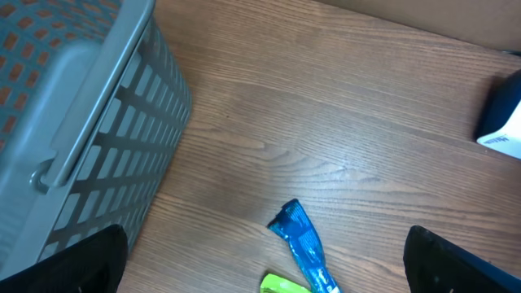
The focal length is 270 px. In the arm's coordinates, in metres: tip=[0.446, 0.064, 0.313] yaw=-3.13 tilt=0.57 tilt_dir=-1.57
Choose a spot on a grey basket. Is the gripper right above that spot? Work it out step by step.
Grey basket: at (82, 122)
Going straight down, the gripper lands at: (260, 193)
Error right in the image ≈ -0.100 m
Error up in the image ≈ 0.053 m
Image right, in the arm's axes = (cos(yaw), sin(yaw)) = (cos(-3.13), sin(-3.13)) = (-1.000, -0.012)
Image up, in the arm's axes = (-sin(yaw), cos(yaw)) = (0.012, -1.000)
Move = error right × image right + error up × image up = -0.100 × (-1.000, -0.012) + 0.053 × (0.012, -1.000) = (0.101, -0.052) m
Goal = tip + move = (0.446, 0.064) + (0.101, -0.052) = (0.547, 0.012) m
Distance to move = √(0.101² + (-0.052)²) = 0.114 m
Lined up (within 0.02 m)? 0.114 ≥ 0.02, so no
